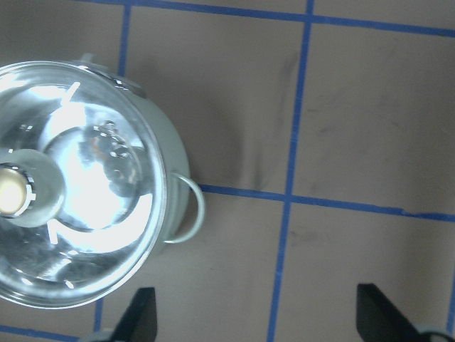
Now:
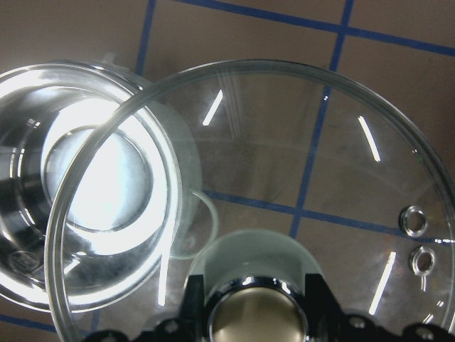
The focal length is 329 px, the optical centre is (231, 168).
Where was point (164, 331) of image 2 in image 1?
on the gripper
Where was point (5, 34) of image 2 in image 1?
out of view
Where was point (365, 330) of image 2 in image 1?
on the gripper
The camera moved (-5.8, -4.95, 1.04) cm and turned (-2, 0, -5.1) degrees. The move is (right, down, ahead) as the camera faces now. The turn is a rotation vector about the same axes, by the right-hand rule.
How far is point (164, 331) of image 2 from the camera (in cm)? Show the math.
In image 1: it moves with the camera, so can't triangulate
Depth ≈ 10.7 cm
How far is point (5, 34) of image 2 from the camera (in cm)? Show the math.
In image 1: out of view, so can't triangulate
Depth ≈ 42.4 cm
